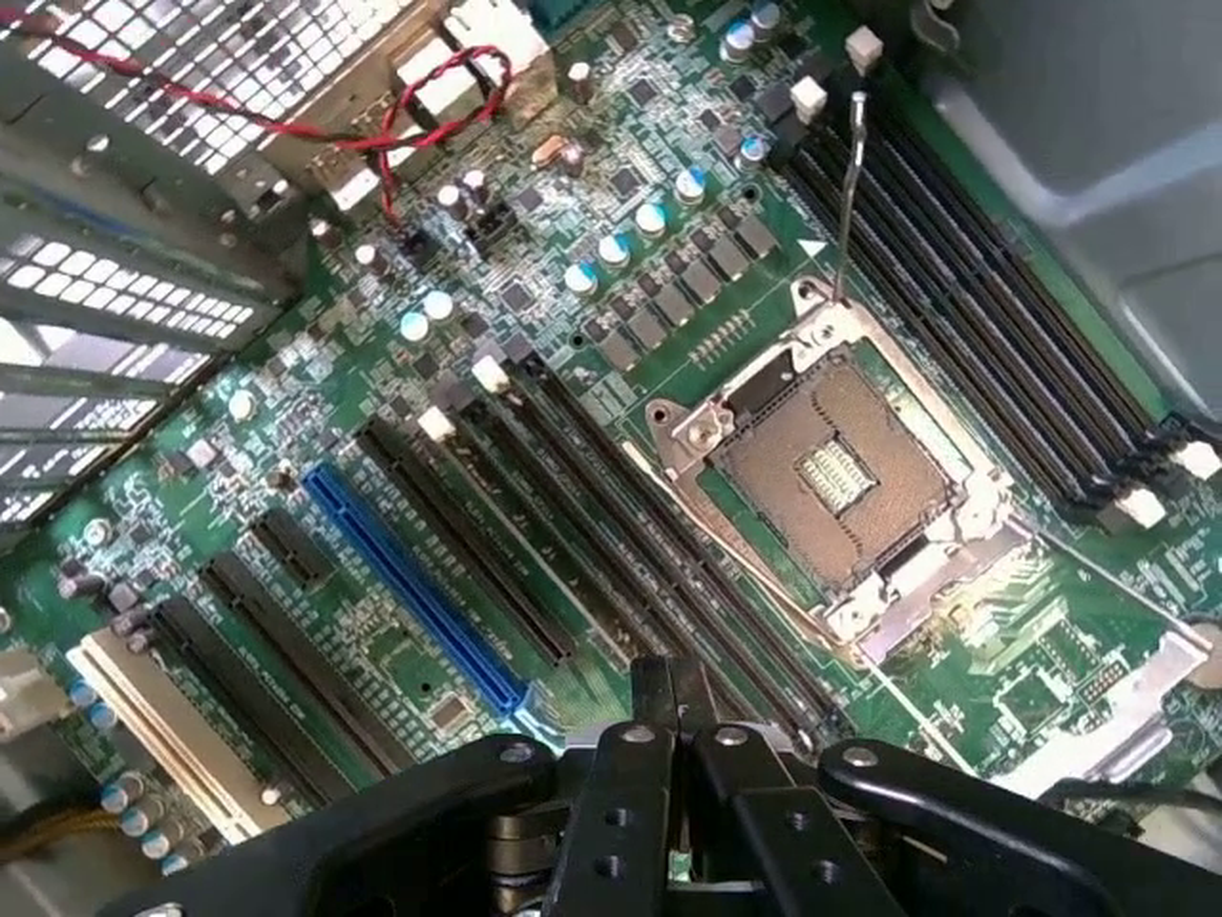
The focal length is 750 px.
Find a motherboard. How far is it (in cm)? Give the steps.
Position in the image: (707, 367)
Endpoints: (125, 455), (1145, 371)
Span in the image = √((1145 - 125)² + (455 - 371)²) = 1023 px
Actual span ≈ 30.5 cm
Distance = focal length · actual span / span in the image = 750 · 30.5 / 1023 = 22.4 cm
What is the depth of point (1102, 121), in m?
0.178
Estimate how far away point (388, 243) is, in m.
0.221
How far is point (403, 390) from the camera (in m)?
0.223
